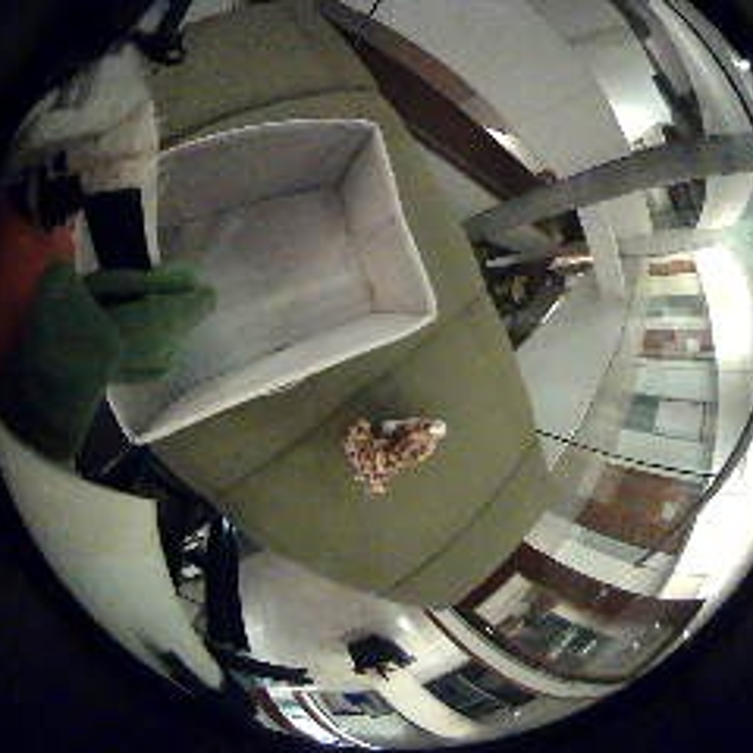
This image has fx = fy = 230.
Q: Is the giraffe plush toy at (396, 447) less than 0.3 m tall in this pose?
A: Yes.
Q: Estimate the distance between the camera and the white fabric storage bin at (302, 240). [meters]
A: 0.331
